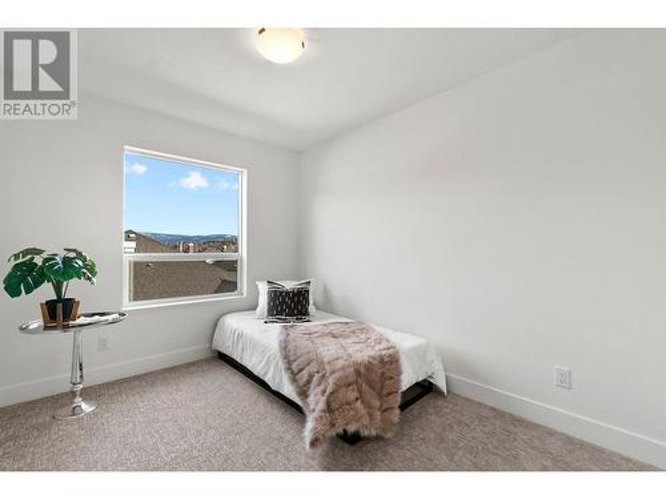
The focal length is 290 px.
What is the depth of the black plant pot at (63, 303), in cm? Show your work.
Opposite edges: (44, 303), (79, 303)
Real span ≈ 23.8 cm
Apparent span = 79 − 44 = 35 px
Distance = focal length × real span ÷ apparent span = 290 × 23.8 ÷ 35 = 197.2 cm
